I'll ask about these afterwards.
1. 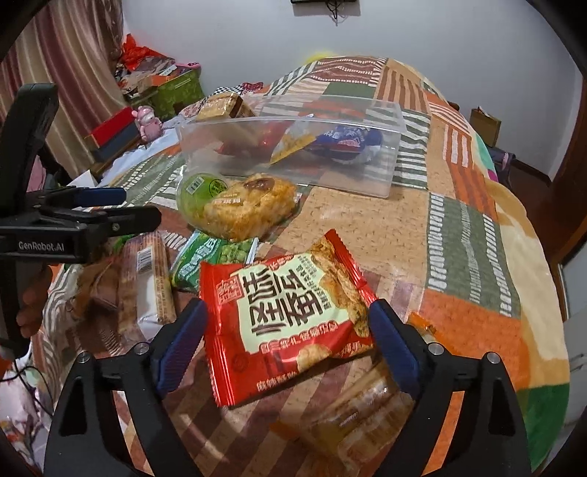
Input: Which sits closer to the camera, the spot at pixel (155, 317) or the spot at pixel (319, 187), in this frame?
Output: I'd say the spot at pixel (155, 317).
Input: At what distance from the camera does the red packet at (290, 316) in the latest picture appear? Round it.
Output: Somewhere near 11 centimeters.
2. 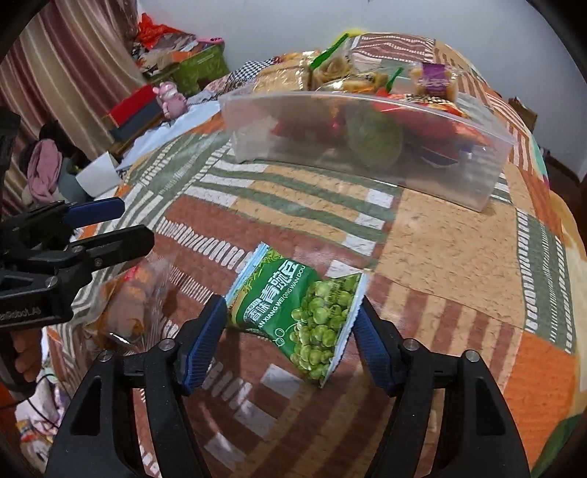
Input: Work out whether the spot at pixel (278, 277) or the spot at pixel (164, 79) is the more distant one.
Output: Farther: the spot at pixel (164, 79)
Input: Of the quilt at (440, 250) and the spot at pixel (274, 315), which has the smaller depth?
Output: Should be the spot at pixel (274, 315).
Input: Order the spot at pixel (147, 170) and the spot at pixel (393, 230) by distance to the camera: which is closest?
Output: It's the spot at pixel (393, 230).
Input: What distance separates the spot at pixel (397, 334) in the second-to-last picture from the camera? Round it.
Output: Approximately 8 centimeters.
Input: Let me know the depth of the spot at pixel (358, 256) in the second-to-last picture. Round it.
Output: Maybe 16 centimeters.
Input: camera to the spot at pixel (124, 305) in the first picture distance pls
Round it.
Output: I'd say 12 centimeters.
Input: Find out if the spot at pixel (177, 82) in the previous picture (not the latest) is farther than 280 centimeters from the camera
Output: No
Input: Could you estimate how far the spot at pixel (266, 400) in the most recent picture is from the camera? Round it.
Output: It's about 9 centimeters away.
